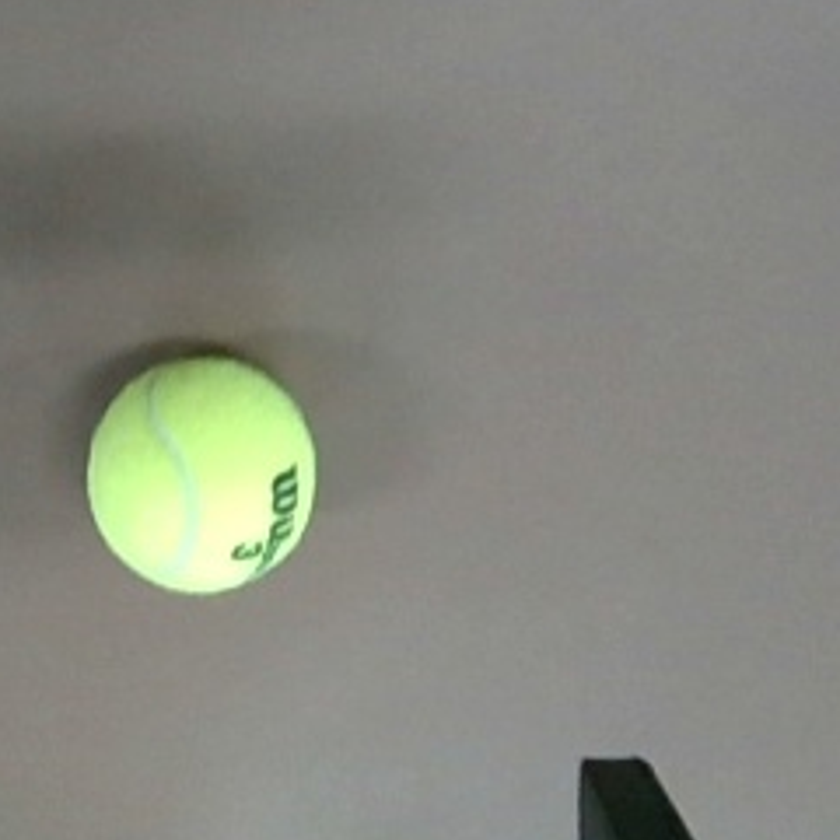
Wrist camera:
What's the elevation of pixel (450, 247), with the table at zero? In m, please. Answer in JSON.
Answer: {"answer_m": 0.000}
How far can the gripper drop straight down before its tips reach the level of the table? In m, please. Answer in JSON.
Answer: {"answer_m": 0.232}
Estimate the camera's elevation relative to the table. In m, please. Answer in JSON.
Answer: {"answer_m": 0.351}
